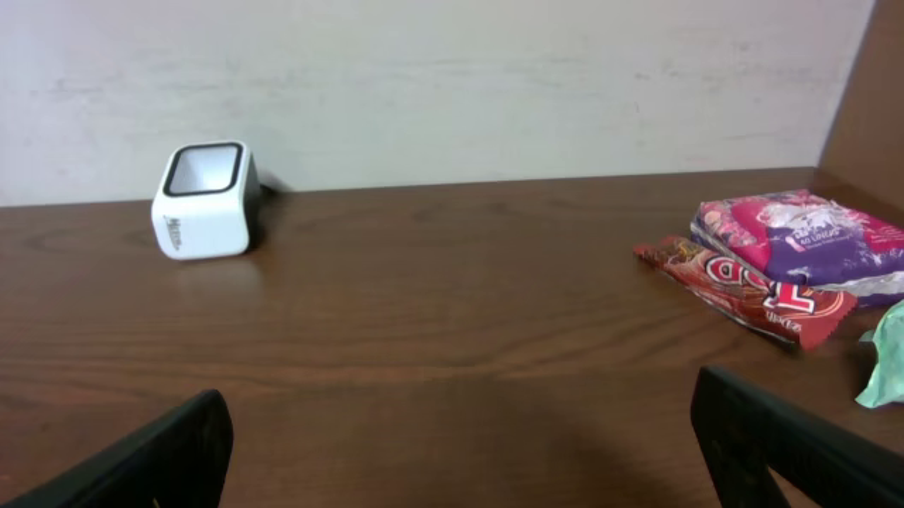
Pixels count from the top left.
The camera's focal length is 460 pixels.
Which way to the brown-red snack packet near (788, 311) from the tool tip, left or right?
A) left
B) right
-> B)
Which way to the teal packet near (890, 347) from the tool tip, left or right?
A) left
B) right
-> B)
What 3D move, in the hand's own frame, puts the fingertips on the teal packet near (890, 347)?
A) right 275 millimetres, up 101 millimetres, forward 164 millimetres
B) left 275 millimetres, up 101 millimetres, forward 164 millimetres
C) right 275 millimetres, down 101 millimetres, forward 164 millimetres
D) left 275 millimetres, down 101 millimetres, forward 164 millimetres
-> C)
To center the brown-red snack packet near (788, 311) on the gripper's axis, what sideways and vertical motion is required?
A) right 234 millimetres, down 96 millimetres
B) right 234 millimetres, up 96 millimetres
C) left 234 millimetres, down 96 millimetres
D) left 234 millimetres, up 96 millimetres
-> A)
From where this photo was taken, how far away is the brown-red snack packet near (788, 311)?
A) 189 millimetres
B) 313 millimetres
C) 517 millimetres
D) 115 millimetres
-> B)
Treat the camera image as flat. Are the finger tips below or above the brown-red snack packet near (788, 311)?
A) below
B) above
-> A)
